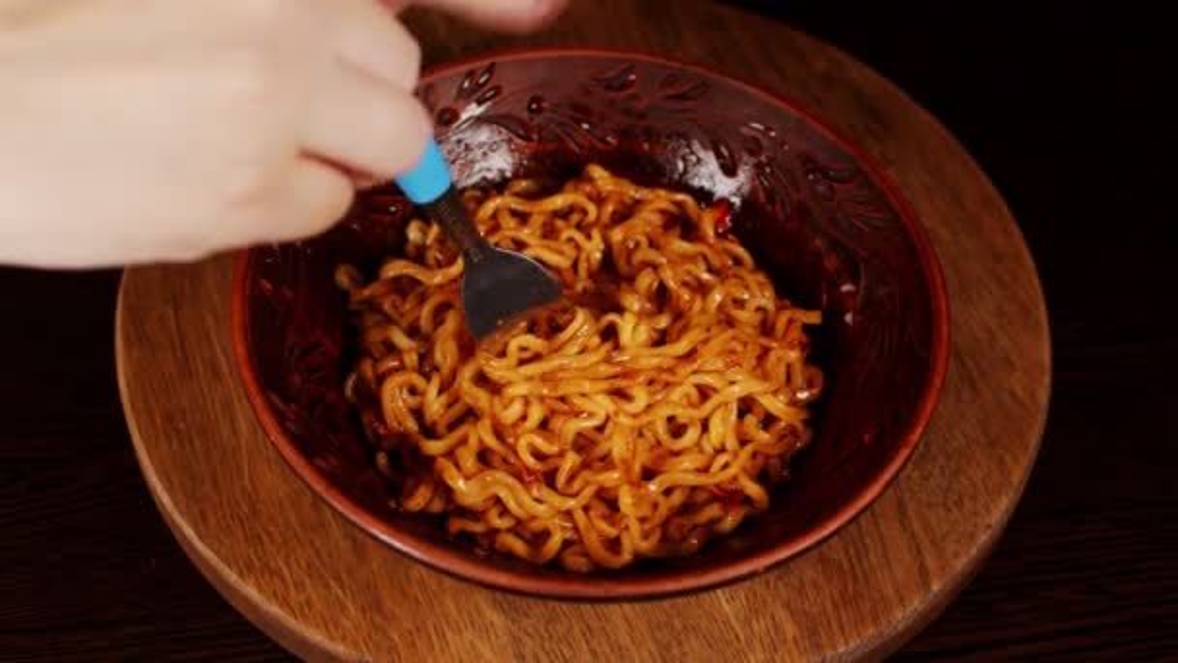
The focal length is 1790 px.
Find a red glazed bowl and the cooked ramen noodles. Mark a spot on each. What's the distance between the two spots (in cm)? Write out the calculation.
Red glazed bowl: pixel (646, 144), depth ≈ 48.4 cm
Cooked ramen noodles: pixel (584, 378), depth ≈ 44.2 cm
Offset across the image ≈ 6.5 cm
Depth offset = 48.4 − 44.2 = 4.2 cm
Total distance = √(offset across the image² + depth offset²) = √(6.5² + 4.2²) = 7.7 cm
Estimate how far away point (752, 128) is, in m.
0.468
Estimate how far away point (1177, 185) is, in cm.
55.7
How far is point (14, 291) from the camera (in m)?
0.507
